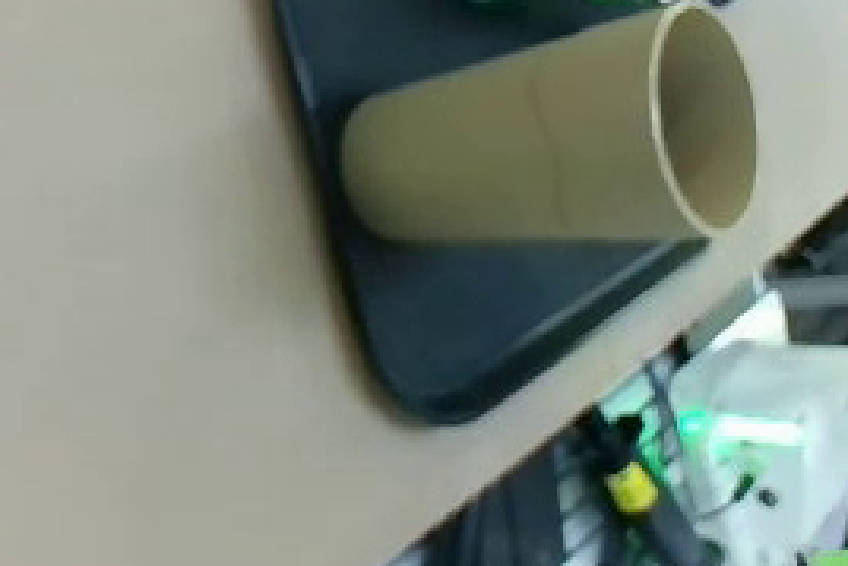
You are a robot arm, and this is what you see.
the tan cup at x=612, y=134 grasp width	7 cm
the tray-the tan cup at x=612, y=134 closer to camera	The tan cup
the tan cup at x=612, y=134 overall length	17 cm
